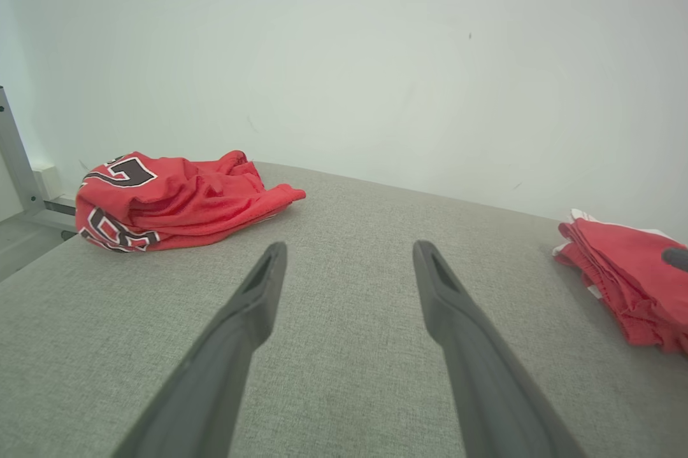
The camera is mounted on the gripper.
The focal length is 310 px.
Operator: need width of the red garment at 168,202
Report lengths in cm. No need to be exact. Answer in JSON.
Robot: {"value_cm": 8}
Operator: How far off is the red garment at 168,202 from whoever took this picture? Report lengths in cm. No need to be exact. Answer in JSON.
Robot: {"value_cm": 27}
